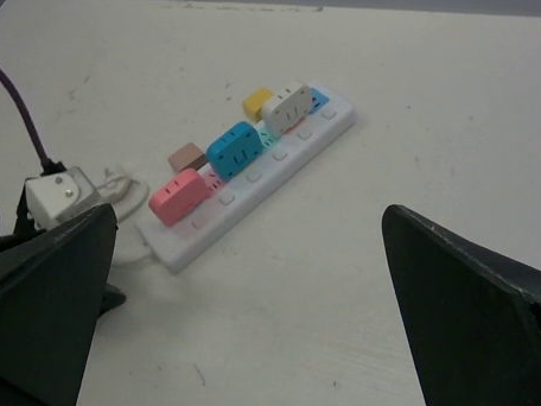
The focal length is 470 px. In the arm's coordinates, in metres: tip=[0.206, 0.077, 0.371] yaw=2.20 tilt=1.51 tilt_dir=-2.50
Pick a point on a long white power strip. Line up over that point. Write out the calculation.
Long white power strip: at (178, 243)
Spot straight below the gripper: (331, 399)
Offset right in the image ~ -0.158 m
Offset up in the image ~ 0.164 m
Image right, in the arm's axes = (cos(yaw), sin(yaw)) = (cos(2.20), sin(2.20)) = (-0.589, 0.808)
Image up, in the arm's axes = (-sin(yaw), cos(yaw)) = (-0.808, -0.589)
Move = offset right * image right + offset up * image up = -0.158 * (-0.589, 0.808) + 0.164 * (-0.808, -0.589) = (-0.039, -0.224) m
Target = tip + move = (0.206, 0.077) + (-0.039, -0.224) = (0.167, -0.147) m
Distance to move = sqrt((-0.039)**2 + (-0.224)**2) = 0.227 m
Lined up to begin with (within 0.02 m)? 0.227 >= 0.02, so no
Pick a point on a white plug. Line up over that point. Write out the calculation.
White plug: at (288, 105)
Spot straight below the gripper: (331, 399)
Offset right in the image ~ -0.016 m
Offset up in the image ~ 0.310 m
Image right, in the arm's axes = (cos(yaw), sin(yaw)) = (cos(2.20), sin(2.20)) = (-0.589, 0.808)
Image up, in the arm's axes = (-sin(yaw), cos(yaw)) = (-0.808, -0.589)
Move = offset right * image right + offset up * image up = -0.016 * (-0.589, 0.808) + 0.310 * (-0.808, -0.589) = (-0.241, -0.196) m
Target = tip + move = (0.206, 0.077) + (-0.241, -0.196) = (-0.035, -0.119) m
Distance to move = sqrt((-0.241)**2 + (-0.196)**2) = 0.311 m
Lined up to begin with (within 0.02 m)? 0.311 >= 0.02, so no
